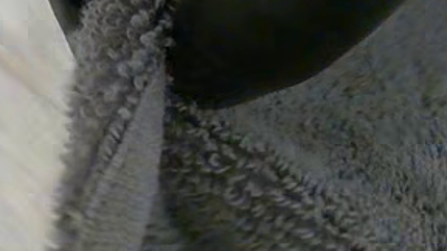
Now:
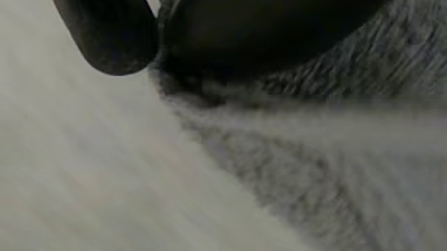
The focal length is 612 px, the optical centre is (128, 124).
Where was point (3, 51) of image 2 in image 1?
out of view
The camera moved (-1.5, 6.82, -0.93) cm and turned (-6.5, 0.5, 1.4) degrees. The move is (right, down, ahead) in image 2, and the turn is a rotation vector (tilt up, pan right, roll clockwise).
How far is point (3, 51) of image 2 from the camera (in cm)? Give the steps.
In image 1: out of view, so can't triangulate
Depth by eye: about 57.3 cm
